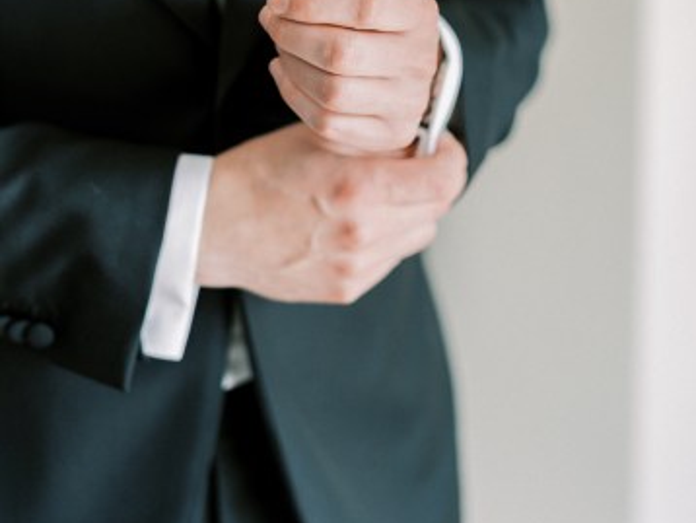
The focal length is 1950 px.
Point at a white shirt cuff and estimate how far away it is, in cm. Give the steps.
Pixel: (177, 263)
Edges: (160, 358), (195, 156)
Size in pixels = sqrt((195 - 160)^2 + (358 - 156)^2) = 205 px
True size: about 10.2 cm
Distance from the camera = focal length * true size / size in pixels = 1950 * 10.2 / 205 = 97.0 cm
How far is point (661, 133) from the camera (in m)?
1.321
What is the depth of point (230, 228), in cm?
96.8
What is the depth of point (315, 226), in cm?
96.6
